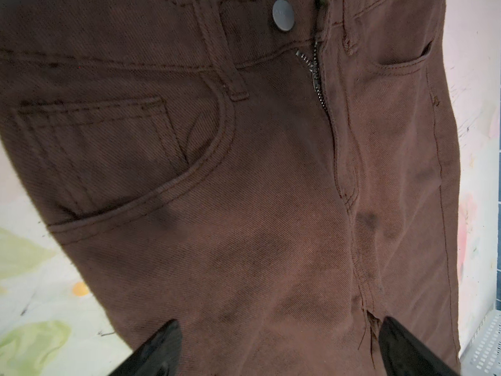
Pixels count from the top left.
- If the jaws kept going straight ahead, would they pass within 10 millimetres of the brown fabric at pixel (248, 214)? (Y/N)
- N
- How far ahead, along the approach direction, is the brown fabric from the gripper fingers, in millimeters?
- 67 millimetres
